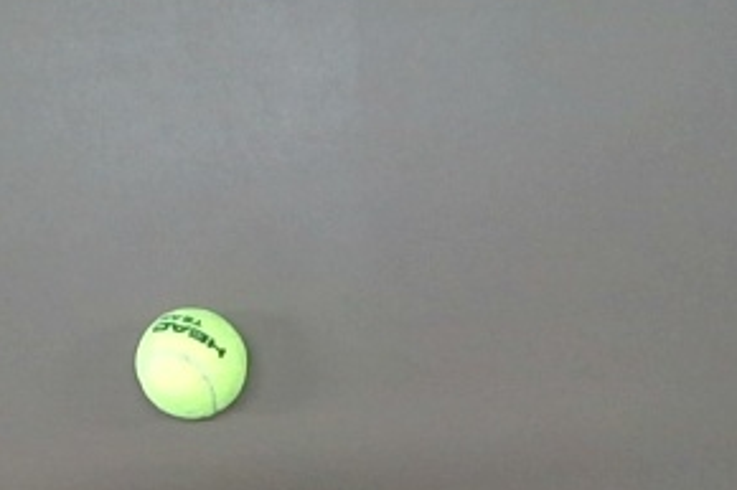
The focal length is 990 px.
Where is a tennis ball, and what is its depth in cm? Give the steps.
Position in the image: (191, 349)
Endpoints: (135, 363), (245, 363)
Span in the image = 245 − 135 = 110 px
Physical span ≈ 6.4 cm
Distance from the camera = focal length × physical span / span in the image = 990 × 6.4 / 110 = 57.6 cm
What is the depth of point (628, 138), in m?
0.603
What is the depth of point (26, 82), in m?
0.600
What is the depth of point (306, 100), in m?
0.601
